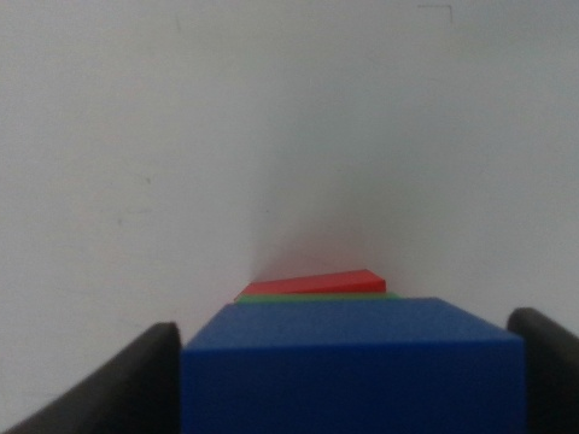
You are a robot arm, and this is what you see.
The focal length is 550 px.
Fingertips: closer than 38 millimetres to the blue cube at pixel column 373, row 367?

Yes.

